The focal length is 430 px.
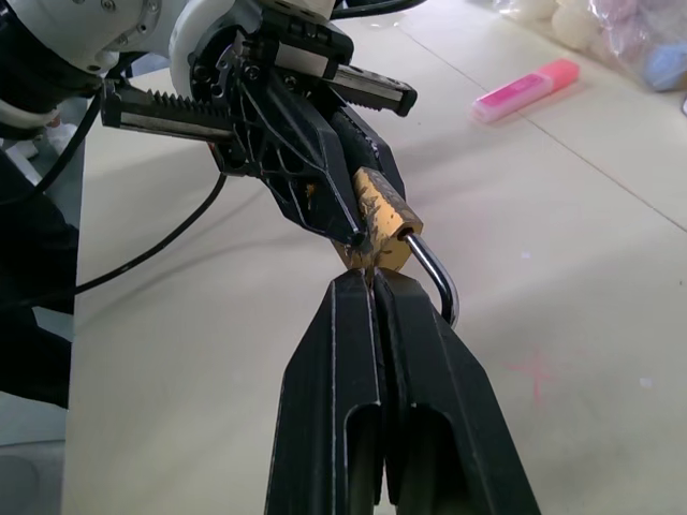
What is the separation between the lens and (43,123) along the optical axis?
0.730 feet

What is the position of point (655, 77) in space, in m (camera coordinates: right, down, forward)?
(0.261, -0.148, 0.345)

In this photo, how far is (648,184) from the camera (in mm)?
285

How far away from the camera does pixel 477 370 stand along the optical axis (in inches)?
2.58

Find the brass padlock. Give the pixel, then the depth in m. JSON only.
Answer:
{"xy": [378, 221], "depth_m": 0.103}

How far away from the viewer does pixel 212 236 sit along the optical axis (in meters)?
0.306

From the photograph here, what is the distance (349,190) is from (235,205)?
0.764 feet

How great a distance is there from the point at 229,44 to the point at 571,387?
208 mm

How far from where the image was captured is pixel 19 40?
18.3 cm

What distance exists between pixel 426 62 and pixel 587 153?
21.3 centimetres

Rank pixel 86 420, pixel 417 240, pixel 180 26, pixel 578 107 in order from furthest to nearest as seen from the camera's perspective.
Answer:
pixel 578 107, pixel 86 420, pixel 180 26, pixel 417 240

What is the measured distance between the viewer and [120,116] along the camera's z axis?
124mm

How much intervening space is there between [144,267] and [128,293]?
2.2 centimetres

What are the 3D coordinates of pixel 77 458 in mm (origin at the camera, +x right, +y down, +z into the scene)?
(-134, 104, 216)

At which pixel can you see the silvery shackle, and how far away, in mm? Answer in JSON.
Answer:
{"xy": [441, 279], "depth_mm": 96}

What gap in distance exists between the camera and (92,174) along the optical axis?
41.1 cm

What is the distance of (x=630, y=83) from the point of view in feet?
1.206

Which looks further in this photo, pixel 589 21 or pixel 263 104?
pixel 589 21

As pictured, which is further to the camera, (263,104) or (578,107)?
(578,107)
